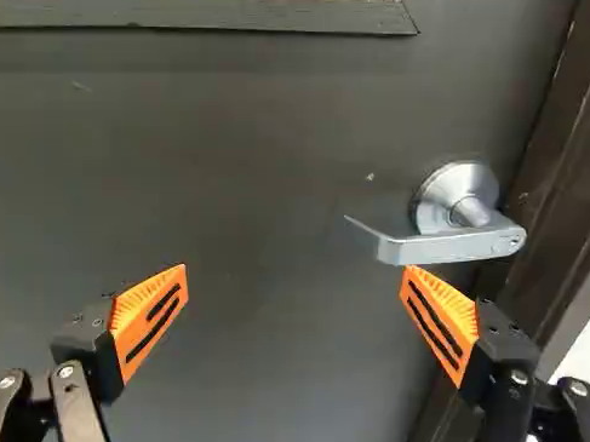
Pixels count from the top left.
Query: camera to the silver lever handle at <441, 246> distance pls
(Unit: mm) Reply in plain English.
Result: The depth of the silver lever handle at <441, 246> is 226 mm.
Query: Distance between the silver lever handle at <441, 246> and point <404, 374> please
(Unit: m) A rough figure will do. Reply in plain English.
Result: The distance of the silver lever handle at <441, 246> from point <404, 374> is about 0.28 m.
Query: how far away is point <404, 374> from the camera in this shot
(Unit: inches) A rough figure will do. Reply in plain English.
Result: Along the camera's viewing axis, point <404, 374> is 17 in out.
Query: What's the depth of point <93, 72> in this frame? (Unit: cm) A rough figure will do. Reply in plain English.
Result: Point <93, 72> sits 18 cm from the camera.
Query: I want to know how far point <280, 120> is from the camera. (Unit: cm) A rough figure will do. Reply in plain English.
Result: The distance from the camera to point <280, 120> is 22 cm.
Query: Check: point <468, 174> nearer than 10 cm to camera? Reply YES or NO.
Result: NO
